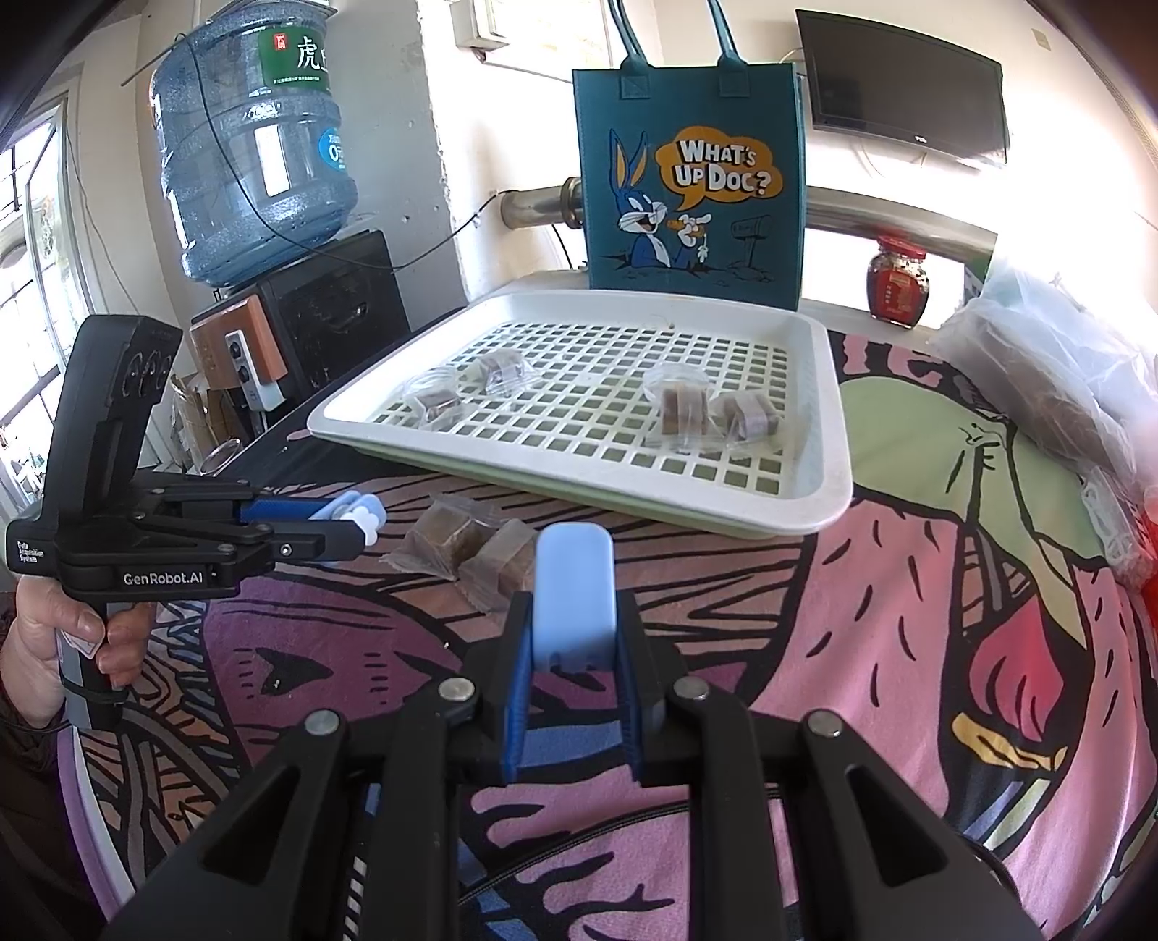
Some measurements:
**Question:** Please tell me how long the light blue clip at 572,622 is. Answer in centimeters. Answer in a sentence.
**Answer:** I'd put the light blue clip at 572,622 at 3.9 centimeters.

**Question:** how wide would u say the light blue clip at 572,622 is
Answer in centimeters. Tell me briefly.
**Answer:** roughly 2.0 centimeters

**Question:** From the camera's point of view, is the blue cartoon tote bag or the tray farther away? Tell me briefly.
**Answer:** The blue cartoon tote bag, by depth.

